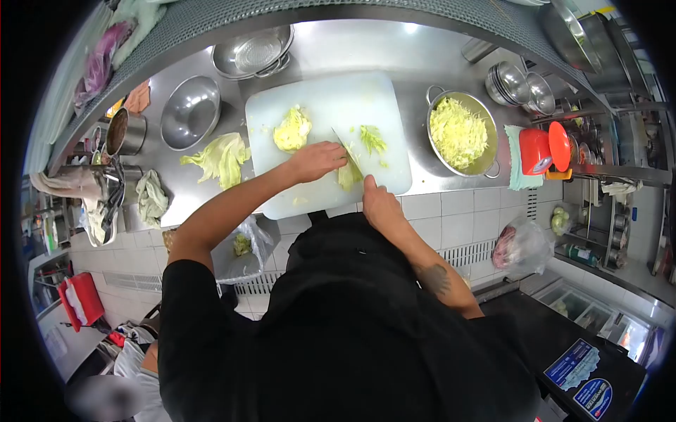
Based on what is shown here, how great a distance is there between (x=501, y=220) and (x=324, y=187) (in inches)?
66.70

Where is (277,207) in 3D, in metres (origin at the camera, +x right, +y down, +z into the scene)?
(-0.192, -0.022, 0.518)

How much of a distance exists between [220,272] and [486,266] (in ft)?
6.509

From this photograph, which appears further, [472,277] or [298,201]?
[472,277]

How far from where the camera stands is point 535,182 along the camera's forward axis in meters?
0.634

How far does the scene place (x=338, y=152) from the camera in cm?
45.8

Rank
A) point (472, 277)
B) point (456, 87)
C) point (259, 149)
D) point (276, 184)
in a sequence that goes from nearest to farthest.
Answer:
point (276, 184), point (259, 149), point (456, 87), point (472, 277)

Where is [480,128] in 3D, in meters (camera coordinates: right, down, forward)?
(0.347, -0.245, 0.495)

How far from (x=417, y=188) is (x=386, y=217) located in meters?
0.210

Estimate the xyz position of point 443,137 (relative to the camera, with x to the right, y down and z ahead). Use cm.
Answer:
(22.2, -19.9, 49.3)

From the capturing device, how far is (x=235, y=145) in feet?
1.648

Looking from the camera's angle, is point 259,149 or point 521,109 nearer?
point 259,149

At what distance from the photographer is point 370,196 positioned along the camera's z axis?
44.7 cm

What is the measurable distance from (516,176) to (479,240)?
113.9 cm

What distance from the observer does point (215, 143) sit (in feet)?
1.563

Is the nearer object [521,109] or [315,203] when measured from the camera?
[315,203]

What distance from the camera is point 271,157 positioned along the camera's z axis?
1.636 ft

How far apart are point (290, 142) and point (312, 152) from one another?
0.240ft

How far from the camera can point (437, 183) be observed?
23.34 inches

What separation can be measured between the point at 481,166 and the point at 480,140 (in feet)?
0.314

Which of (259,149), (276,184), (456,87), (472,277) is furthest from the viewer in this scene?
(472,277)

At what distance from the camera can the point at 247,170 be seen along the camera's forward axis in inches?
20.46

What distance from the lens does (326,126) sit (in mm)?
499
